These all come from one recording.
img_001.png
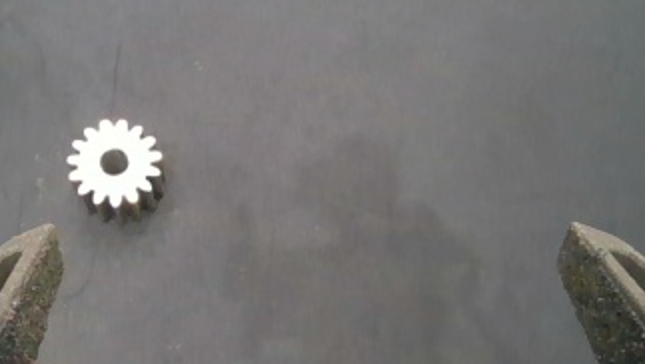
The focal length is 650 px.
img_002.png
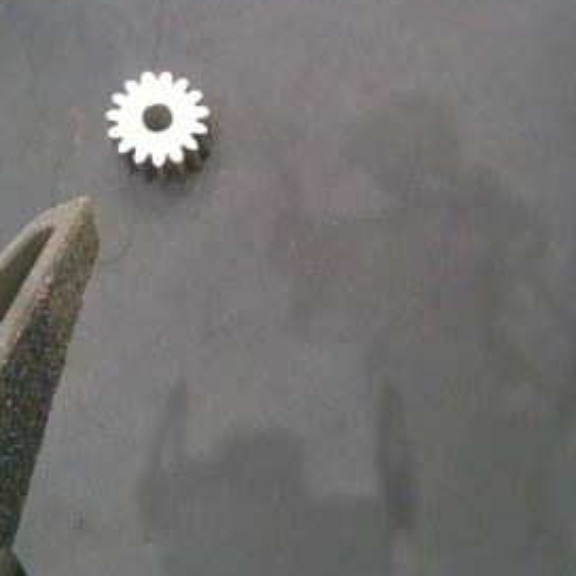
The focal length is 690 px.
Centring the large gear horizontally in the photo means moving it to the right.
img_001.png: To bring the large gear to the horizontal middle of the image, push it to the right.
